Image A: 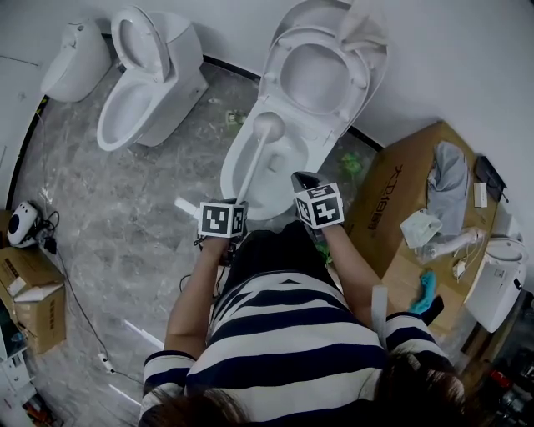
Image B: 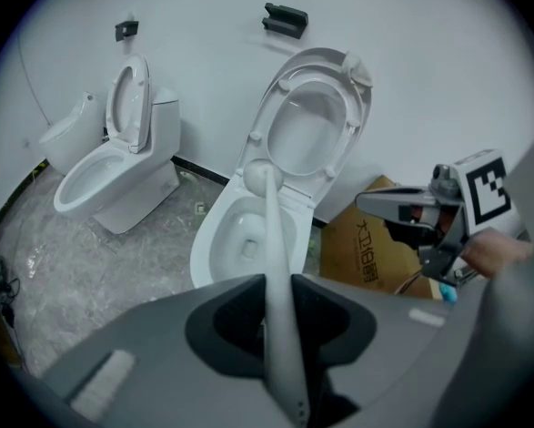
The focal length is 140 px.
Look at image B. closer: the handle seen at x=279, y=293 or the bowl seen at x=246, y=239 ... The handle
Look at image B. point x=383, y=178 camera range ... 61.8 centimetres
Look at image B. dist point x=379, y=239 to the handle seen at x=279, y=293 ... 66.4 centimetres
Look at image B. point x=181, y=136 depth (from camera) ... 82.8 centimetres
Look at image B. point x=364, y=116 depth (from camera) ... 33.8 centimetres
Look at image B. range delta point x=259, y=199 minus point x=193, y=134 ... -24.9 centimetres
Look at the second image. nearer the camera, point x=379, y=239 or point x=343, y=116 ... Point x=343, y=116
